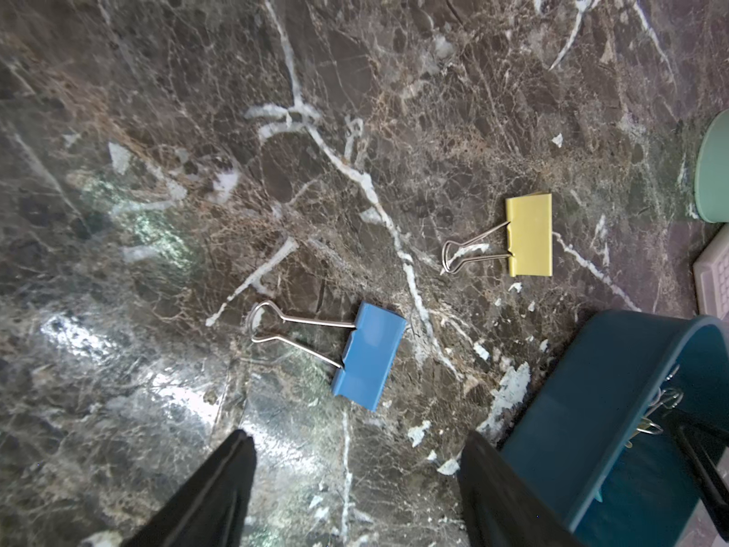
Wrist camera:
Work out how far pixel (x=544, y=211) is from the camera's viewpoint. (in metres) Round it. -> 0.20 metres
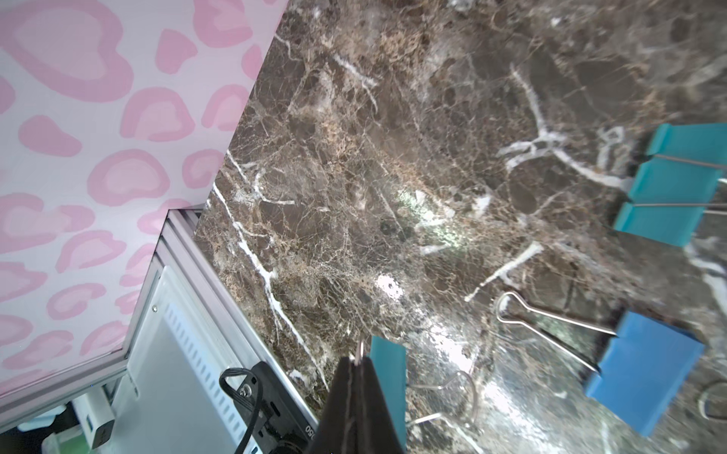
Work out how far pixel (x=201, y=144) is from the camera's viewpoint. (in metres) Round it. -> 0.30 metres
